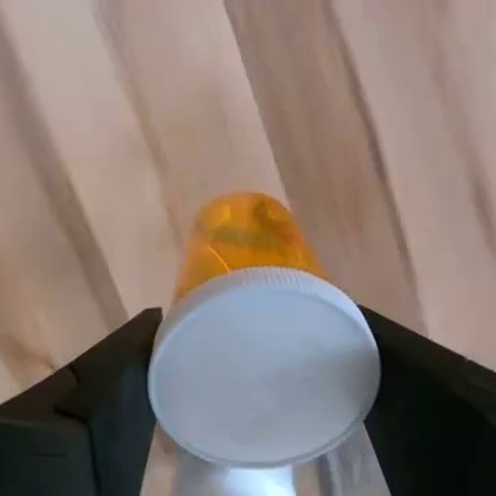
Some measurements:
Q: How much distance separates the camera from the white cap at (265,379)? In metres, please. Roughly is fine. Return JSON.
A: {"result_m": 0.08}
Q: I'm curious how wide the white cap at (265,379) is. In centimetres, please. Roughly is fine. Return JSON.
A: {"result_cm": 4}
